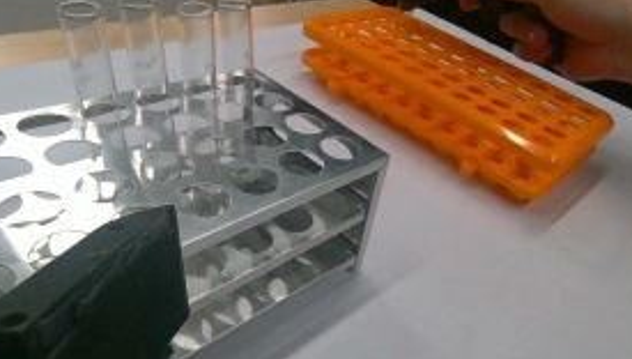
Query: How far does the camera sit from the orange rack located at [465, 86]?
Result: Around 37.3 cm.
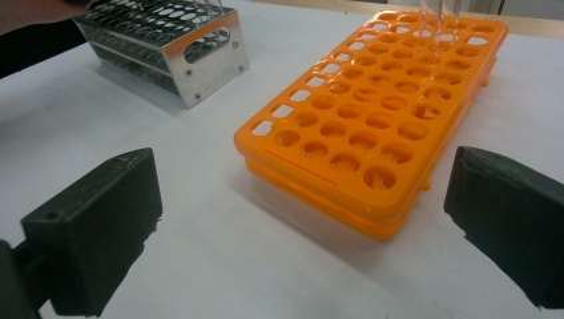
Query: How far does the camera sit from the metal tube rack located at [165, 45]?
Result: Around 28.0 cm.
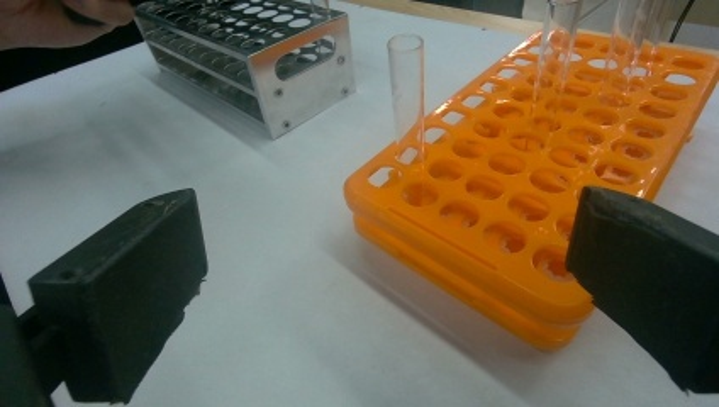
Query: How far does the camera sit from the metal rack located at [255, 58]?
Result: Around 27.0 cm.
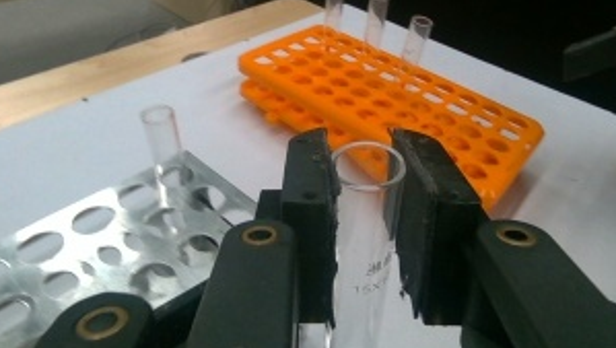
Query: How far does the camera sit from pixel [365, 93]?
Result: Around 37.1 cm.
